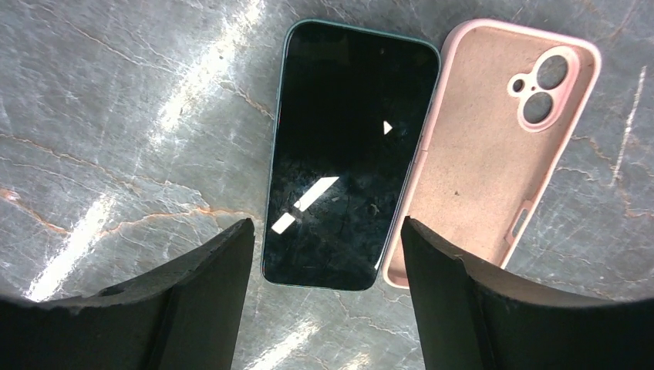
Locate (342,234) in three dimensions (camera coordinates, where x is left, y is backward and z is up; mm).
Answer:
(-6, -188, -28)

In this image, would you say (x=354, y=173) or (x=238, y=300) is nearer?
(x=238, y=300)

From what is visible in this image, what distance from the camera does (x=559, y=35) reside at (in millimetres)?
152

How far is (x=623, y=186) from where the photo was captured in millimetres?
201

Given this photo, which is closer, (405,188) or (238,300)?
(238,300)

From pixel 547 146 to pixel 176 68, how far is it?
0.196m

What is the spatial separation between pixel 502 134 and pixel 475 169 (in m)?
0.023

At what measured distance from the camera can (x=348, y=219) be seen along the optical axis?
0.184 meters

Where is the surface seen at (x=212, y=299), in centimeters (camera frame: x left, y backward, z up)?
(3.4, -9.5, -3.3)

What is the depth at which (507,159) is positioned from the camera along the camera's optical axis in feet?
0.603

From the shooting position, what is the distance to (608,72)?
0.554 feet

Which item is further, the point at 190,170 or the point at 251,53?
the point at 190,170

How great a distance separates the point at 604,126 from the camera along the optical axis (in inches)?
7.17

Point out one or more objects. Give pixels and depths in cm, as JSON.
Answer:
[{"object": "pink phone case", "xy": [493, 146], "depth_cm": 18.0}]

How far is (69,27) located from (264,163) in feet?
0.331

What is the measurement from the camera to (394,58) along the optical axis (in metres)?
0.148

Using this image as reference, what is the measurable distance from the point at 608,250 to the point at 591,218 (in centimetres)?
3.5

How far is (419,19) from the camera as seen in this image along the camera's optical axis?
151 millimetres
